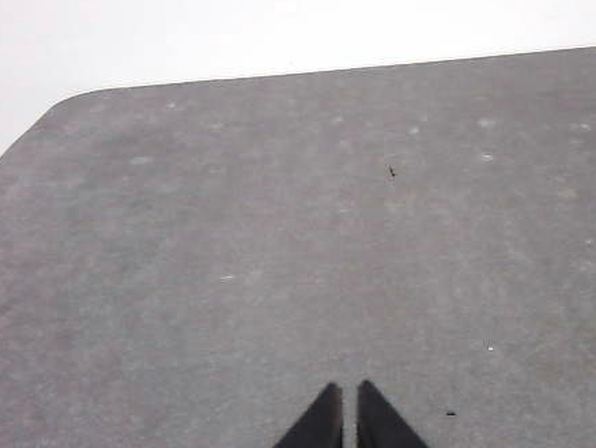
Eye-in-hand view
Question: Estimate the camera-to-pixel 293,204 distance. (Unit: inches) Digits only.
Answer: 17.7

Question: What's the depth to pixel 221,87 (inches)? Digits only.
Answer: 28.0

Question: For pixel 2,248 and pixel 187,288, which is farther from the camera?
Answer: pixel 2,248

